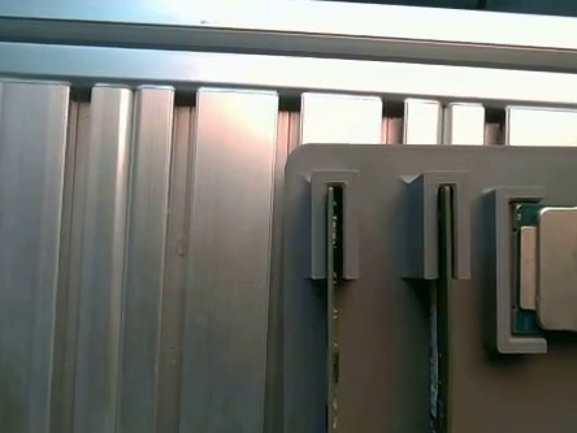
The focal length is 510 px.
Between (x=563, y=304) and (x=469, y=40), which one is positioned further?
(x=469, y=40)

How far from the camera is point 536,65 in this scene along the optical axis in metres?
0.20

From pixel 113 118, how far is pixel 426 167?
0.395 ft

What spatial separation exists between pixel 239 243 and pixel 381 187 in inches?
2.24

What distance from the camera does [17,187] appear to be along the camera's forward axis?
0.649 feet

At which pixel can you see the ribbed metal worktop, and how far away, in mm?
[89, 327], 193 mm

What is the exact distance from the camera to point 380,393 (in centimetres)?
18.0

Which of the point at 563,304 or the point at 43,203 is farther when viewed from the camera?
the point at 43,203

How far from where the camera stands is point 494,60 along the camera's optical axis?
20.5 cm

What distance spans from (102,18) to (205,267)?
0.10 metres

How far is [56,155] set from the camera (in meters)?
0.20

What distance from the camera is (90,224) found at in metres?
0.20

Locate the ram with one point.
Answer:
(334,327)

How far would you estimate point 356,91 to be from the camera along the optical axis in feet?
0.66

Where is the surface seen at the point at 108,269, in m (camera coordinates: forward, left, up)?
(0.195, 0.068, -0.020)

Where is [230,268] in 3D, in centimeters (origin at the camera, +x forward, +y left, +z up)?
(19.4, 2.2, -2.0)

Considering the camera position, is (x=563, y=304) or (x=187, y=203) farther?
(x=187, y=203)

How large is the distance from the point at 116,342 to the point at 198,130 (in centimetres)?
8.6

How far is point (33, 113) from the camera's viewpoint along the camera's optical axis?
20.1 cm
